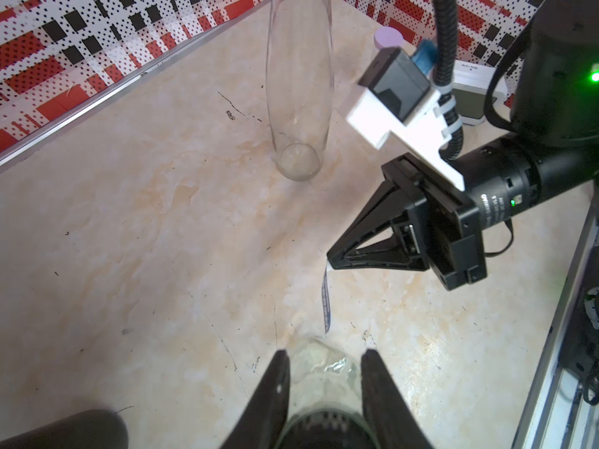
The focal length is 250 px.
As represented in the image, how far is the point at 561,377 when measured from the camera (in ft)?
0.957

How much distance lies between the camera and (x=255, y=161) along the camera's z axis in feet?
1.299

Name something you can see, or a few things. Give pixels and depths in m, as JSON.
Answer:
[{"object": "label", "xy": [327, 304], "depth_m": 0.324}]

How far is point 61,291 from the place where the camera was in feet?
1.078

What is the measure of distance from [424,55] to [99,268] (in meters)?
0.398

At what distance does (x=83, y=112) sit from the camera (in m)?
0.429

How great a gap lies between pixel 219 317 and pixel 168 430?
0.110 m

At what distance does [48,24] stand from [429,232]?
0.541 m

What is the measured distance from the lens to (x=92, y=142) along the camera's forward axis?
40.1 centimetres

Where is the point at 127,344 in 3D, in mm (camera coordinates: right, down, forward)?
(-192, 127, 309)

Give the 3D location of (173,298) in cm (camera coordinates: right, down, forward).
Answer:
(-15.1, 8.4, 32.6)

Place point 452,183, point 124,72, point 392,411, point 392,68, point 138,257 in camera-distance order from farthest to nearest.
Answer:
point 124,72, point 138,257, point 452,183, point 392,68, point 392,411

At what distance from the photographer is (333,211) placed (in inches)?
14.52

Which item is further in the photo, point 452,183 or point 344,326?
point 344,326

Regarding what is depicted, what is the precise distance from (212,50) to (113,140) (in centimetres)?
22.5

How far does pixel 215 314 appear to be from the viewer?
0.320 meters

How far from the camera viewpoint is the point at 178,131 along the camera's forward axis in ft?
1.349
